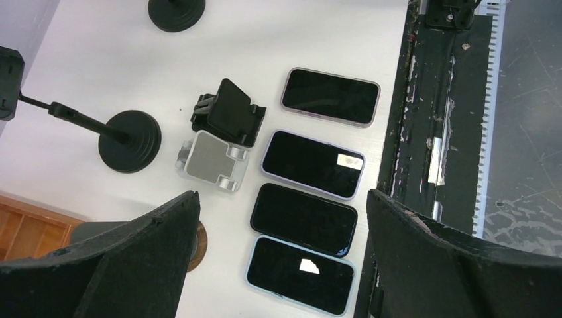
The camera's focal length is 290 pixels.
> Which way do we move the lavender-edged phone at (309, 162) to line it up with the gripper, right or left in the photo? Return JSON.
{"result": "left"}
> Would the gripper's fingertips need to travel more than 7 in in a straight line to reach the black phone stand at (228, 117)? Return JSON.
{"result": true}
